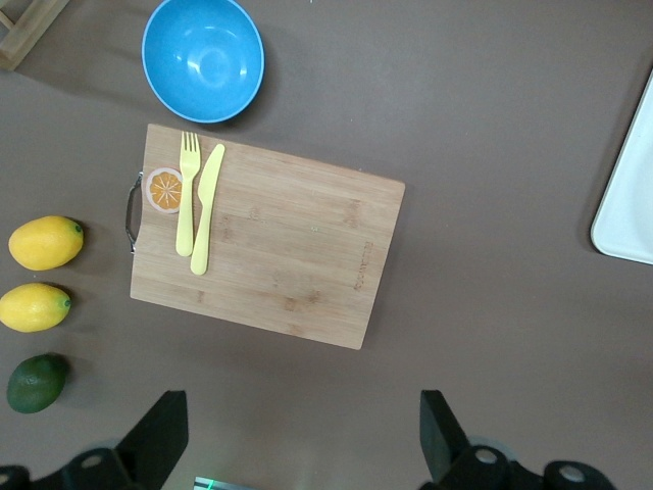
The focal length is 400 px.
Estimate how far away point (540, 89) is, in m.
0.48
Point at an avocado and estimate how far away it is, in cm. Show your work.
Pixel: (39, 383)
Endpoints: (31, 412), (43, 354)
Span in the image = sqrt((43 - 31)**2 + (412 - 354)**2) = 59 px
True span ~ 7.6 cm
Distance = focal length * true span / span in the image = 400 * 7.6 / 59 = 51.5 cm
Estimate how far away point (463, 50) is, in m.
0.47
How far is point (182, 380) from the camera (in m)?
0.58
